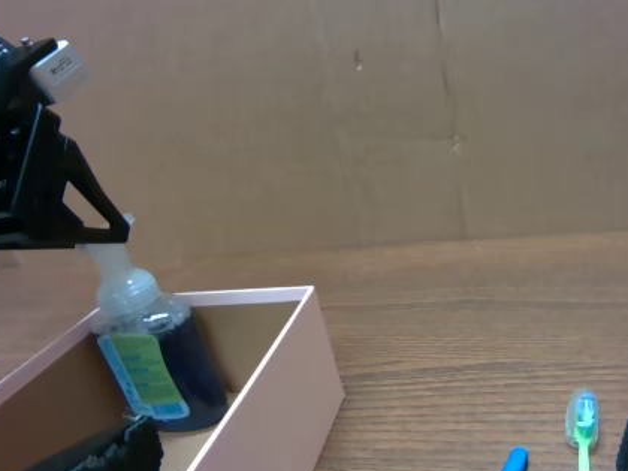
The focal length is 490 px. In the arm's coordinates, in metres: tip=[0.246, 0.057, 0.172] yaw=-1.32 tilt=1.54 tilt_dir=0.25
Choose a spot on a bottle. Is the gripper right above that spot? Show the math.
Bottle: at (142, 323)
Going straight down, the gripper lands: below the picture
Error right in the picture: about -0.195 m
Error up in the picture: about 0.229 m
Picture right, in the arm's axes = (cos(yaw), sin(yaw)) = (cos(-1.32), sin(-1.32)) = (0.248, -0.969)
Picture up, in the arm's axes = (-sin(yaw), cos(yaw)) = (0.969, 0.248)
Move = error right * picture right + error up * picture up = -0.195 * (0.248, -0.969) + 0.229 * (0.969, 0.248) = (0.174, 0.246) m
Goal = tip + move = (0.246, 0.057) + (0.174, 0.246) = (0.420, 0.303) m
Distance to move = sqrt(0.174^2 + 0.246^2) = 0.301 m
Lined up (within 0.02 m)? 0.301 >= 0.02, so no
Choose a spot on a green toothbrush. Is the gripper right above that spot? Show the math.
Green toothbrush: at (582, 408)
Going straight down, the gripper lands: below the picture
Error right in the picture: about 0.101 m
Error up in the picture: about 0.171 m
Picture right, in the arm's axes = (cos(yaw), sin(yaw)) = (cos(-1.32), sin(-1.32)) = (0.248, -0.969)
Picture up, in the arm's axes = (-sin(yaw), cos(yaw)) = (0.969, 0.248)
Move = error right * picture right + error up * picture up = 0.101 * (0.248, -0.969) + 0.171 * (0.969, 0.248) = (0.191, -0.055) m
Goal = tip + move = (0.246, 0.057) + (0.191, -0.055) = (0.437, 0.002) m
Distance to move = sqrt(0.191^2 + (-0.055)^2) = 0.199 m
Lined up (within 0.02 m)? 0.199 >= 0.02, so no
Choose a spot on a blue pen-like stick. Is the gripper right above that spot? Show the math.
Blue pen-like stick: at (515, 465)
Going straight down, the gripper lands: below the picture
Error right in the picture: about 0.050 m
Error up in the picture: about 0.142 m
Picture right, in the arm's axes = (cos(yaw), sin(yaw)) = (cos(-1.32), sin(-1.32)) = (0.248, -0.969)
Picture up, in the arm's axes = (-sin(yaw), cos(yaw)) = (0.969, 0.248)
Move = error right * picture right + error up * picture up = 0.050 * (0.248, -0.969) + 0.142 * (0.969, 0.248) = (0.150, -0.013) m
Goal = tip + move = (0.246, 0.057) + (0.150, -0.013) = (0.396, 0.044) m
Distance to move = sqrt(0.150^2 + (-0.013)^2) = 0.151 m
Lined up (within 0.02 m)? 0.151 >= 0.02, so no
